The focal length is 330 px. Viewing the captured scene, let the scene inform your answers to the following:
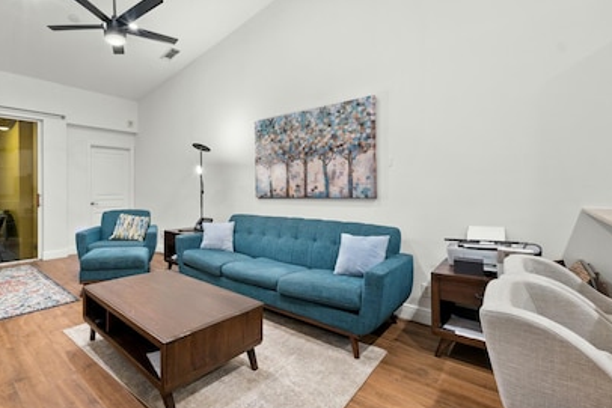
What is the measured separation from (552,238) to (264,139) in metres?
2.76

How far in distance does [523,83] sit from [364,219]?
5.17ft

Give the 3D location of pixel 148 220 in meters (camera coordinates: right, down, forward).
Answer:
(-2.05, 0.21, 4.08)

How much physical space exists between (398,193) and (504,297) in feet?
6.48

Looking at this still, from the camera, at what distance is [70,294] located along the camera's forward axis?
10.8ft

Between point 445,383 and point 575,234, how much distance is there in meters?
1.31

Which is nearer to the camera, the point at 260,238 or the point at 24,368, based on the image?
the point at 24,368

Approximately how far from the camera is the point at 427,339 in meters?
2.56

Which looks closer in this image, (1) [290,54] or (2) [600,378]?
(2) [600,378]

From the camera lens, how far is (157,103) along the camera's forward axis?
5.36m

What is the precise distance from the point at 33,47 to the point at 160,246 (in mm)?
3280

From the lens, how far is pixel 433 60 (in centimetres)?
275

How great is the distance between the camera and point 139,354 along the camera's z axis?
1881 mm

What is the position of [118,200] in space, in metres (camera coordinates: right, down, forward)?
(-3.44, -0.06, 5.70)

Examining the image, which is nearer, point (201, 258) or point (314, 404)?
point (314, 404)

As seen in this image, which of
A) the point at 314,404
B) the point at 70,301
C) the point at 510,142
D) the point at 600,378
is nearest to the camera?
the point at 600,378

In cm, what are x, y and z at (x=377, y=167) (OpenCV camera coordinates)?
(63, -33, 305)

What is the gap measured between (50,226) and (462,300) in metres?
5.56

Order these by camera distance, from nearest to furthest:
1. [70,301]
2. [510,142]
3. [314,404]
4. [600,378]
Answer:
[600,378]
[314,404]
[510,142]
[70,301]

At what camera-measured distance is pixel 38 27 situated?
3550mm

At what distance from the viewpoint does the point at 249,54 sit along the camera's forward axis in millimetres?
3968

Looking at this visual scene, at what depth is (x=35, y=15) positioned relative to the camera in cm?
337

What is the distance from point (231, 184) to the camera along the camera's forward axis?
4.30m
